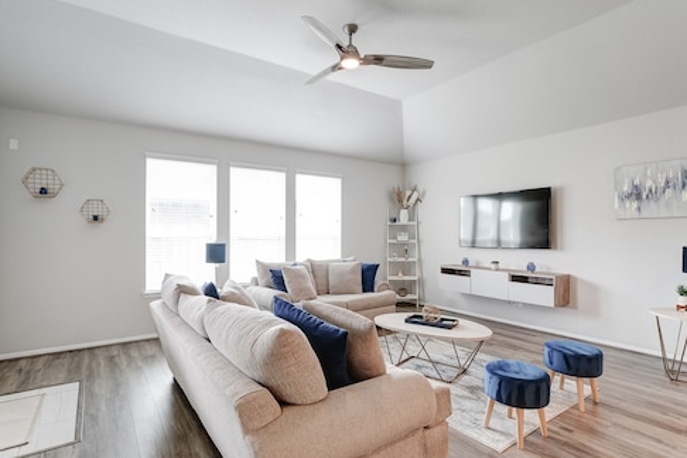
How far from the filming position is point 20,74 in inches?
143

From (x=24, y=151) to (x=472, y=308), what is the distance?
6456 mm

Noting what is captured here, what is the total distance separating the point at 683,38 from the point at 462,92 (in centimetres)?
214

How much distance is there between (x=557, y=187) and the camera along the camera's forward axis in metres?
5.01

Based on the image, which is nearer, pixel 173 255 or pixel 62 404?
pixel 62 404

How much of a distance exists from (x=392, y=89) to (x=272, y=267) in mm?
2933

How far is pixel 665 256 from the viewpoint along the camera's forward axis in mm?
4049

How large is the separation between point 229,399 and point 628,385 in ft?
11.9

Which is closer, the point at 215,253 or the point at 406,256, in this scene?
the point at 215,253

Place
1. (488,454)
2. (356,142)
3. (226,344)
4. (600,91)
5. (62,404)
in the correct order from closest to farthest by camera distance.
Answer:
(226,344) → (488,454) → (62,404) → (600,91) → (356,142)

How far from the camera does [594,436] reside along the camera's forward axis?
2.47 meters

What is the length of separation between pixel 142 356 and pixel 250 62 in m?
3.51

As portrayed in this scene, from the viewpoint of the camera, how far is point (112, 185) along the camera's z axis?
4599 mm

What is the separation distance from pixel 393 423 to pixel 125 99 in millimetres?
4446

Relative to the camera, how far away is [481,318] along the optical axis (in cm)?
582

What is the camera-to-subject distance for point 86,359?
399 centimetres

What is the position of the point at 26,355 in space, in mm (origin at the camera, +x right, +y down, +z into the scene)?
(-3532, 1413, 4068)

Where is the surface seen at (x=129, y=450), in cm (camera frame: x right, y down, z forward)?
(-138, 143, 234)

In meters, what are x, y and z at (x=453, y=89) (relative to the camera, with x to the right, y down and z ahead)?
(1.44, -1.82, 4.76)

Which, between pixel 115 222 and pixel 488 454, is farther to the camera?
pixel 115 222

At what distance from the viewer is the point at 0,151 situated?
13.2 feet

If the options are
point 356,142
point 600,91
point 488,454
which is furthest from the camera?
point 356,142

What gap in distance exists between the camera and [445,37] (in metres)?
3.52
